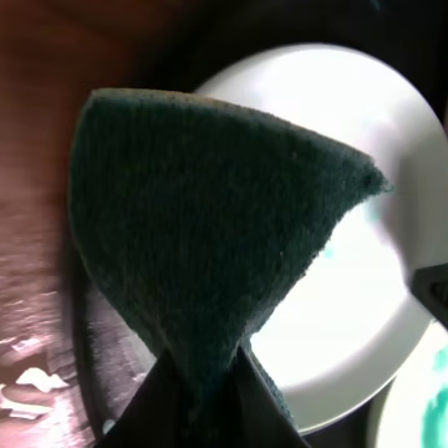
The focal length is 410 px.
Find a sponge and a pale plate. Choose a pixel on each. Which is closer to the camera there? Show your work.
Sponge: at (215, 191), depth ≈ 8.1 cm
Pale plate: at (334, 342), depth ≈ 22.0 cm
Compare the depths: 8.1 < 22.0
Closer to the camera: sponge
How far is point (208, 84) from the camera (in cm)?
17.1
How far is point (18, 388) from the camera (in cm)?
17.4
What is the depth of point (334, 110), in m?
0.195
